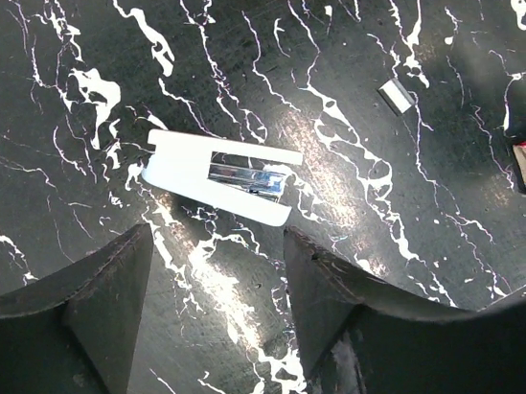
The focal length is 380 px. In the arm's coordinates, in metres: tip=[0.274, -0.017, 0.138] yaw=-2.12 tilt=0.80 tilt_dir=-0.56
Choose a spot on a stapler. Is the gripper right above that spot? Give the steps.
Stapler: at (182, 169)
Going straight down, the gripper lands at: (216, 206)
Offset right in the picture ≈ -0.023 m
Offset up in the picture ≈ 0.024 m
Picture right, in the arm's axes = (cos(yaw), sin(yaw)) = (cos(-2.12), sin(-2.12)) = (-0.522, -0.853)
Picture up, in the arm's axes = (-sin(yaw), cos(yaw)) = (0.853, -0.522)
Move = offset right * picture right + offset up * picture up = -0.023 * (-0.522, -0.853) + 0.024 * (0.853, -0.522) = (0.032, 0.007) m
New position = tip + move = (0.274, -0.017) + (0.032, 0.007) = (0.306, -0.010) m
Distance to move = sqrt(0.032^2 + 0.007^2) = 0.033 m
Lined up (within 0.02 m)? 0.033 >= 0.02, so no
